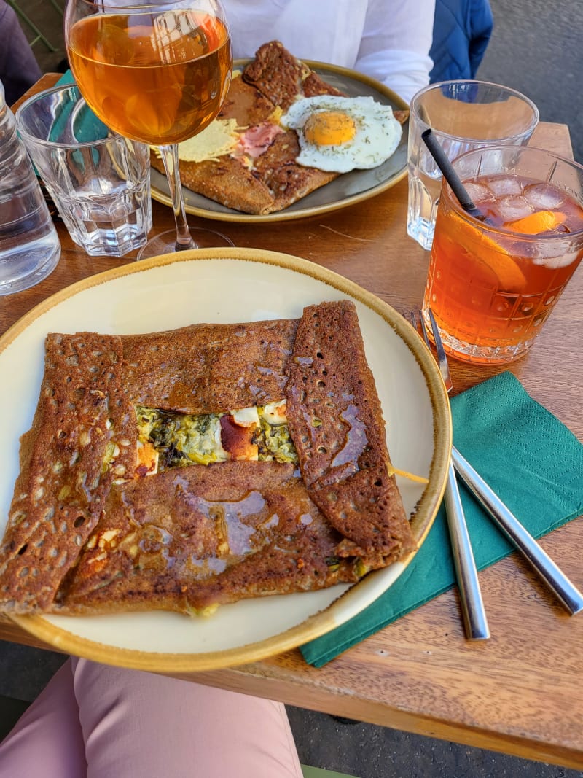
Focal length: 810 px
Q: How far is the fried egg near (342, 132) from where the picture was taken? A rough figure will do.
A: 65 cm
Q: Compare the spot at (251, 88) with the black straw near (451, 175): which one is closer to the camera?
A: the black straw near (451, 175)
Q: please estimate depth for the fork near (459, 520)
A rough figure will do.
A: 43 cm
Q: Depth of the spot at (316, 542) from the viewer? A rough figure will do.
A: 41 cm
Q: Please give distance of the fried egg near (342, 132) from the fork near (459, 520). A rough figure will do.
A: 36 cm
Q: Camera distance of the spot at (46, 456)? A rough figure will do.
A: 44 cm
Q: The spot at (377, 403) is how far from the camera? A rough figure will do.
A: 46 cm
